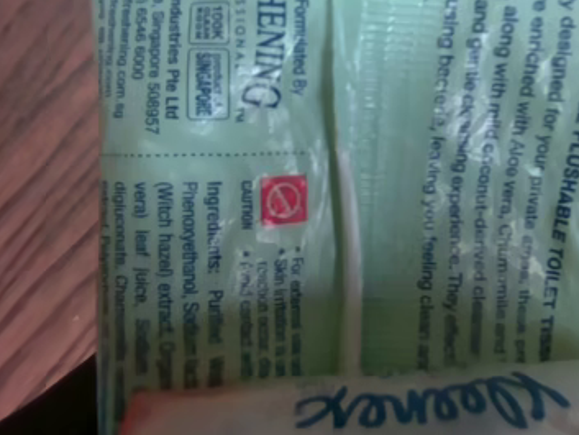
(1) Up or down, in the image from the gripper's camera, to point the fingers at the teal packet at <399, 28>?
Solution: up
(2) please estimate depth for the teal packet at <399, 28>
I need it in metres. No need to be exact. Just the number.
Solution: 0.05
